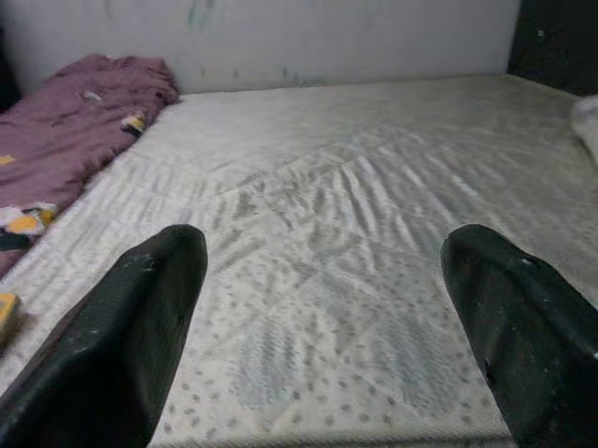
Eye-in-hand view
The point at (70, 320) from the point at (54, 86), distance? Answer in cm. Answer in JSON.
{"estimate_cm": 140.3}

How far into the scene is the point at (451, 352), counting from the camera? Answer in cm. Answer in JSON.
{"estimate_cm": 35.4}

ok so the point at (54, 86) and the point at (462, 425), which one is further away from the camera in this shot
Answer in JSON.
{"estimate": "point at (54, 86)"}

The point at (493, 115) — depth? Answer in cm. Answer in JSON.
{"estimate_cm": 99.0}

distance from camera to the point at (70, 320)? Answer in cm. Answer in JSON.
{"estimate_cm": 6.2}

how far is it the point at (493, 115) to the point at (327, 408)
Answer in cm. Answer in JSON.
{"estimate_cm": 94.2}

Can you measure the point at (481, 237) to the point at (451, 352)? Answer in cm. Answer in JSON.
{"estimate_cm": 30.5}

